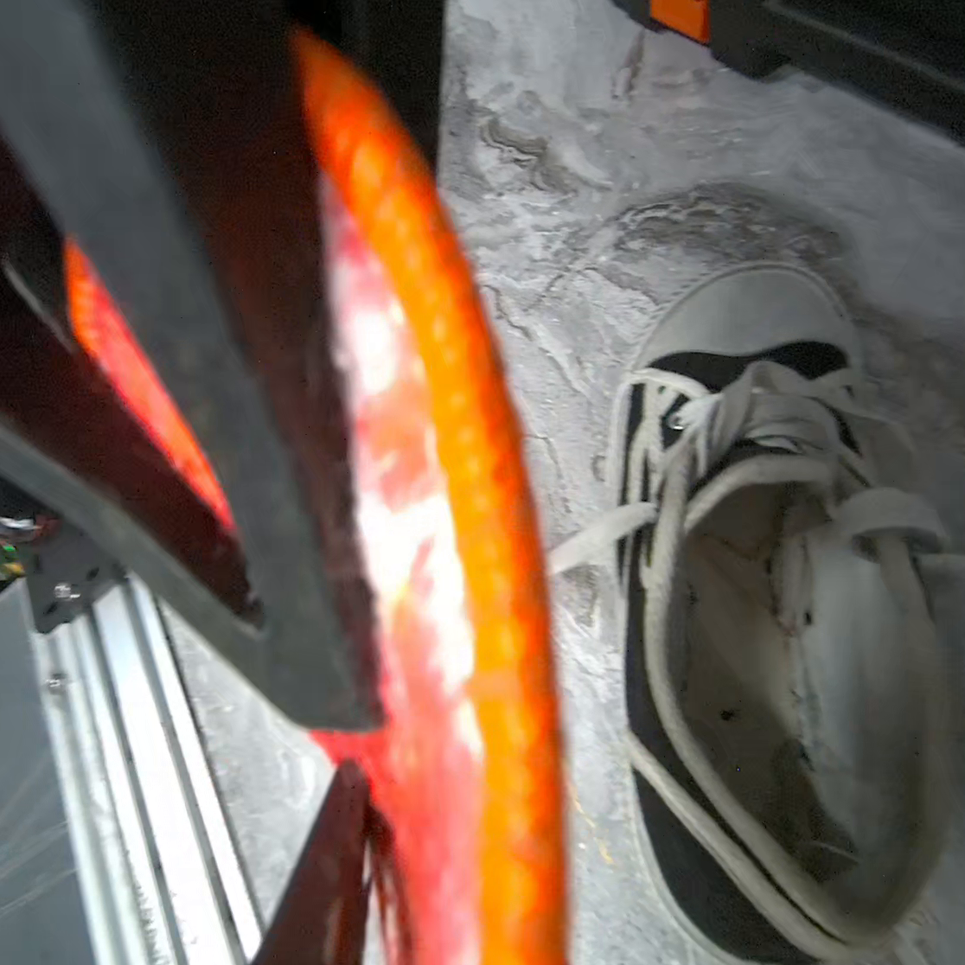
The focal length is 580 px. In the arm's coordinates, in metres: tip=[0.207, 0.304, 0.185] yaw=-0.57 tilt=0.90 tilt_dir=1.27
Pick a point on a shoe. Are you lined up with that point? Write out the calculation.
Shoe: pixel (776, 628)
Spot straight below the gripper: (415, 794)
Error right in the image ≈ 0.092 m
Error up in the image ≈ 0.042 m
Image right, in the arm's axes = (cos(yaw), sin(yaw)) = (cos(-0.57), sin(-0.57)) = (0.842, -0.540)
Image up, in the arm's axes = (-sin(yaw), cos(yaw)) = (0.540, 0.842)
Move = error right × image right + error up × image up = 0.092 × (0.842, -0.540) + 0.042 × (0.540, 0.842) = (0.100, -0.014) m
New position = tip + move = (0.207, 0.304) + (0.100, -0.014) = (0.307, 0.290) m
Distance to move = √(0.100² + (-0.014)²) = 0.101 m
Lined up (within 0.02 m)? 0.101 ≥ 0.02, so no
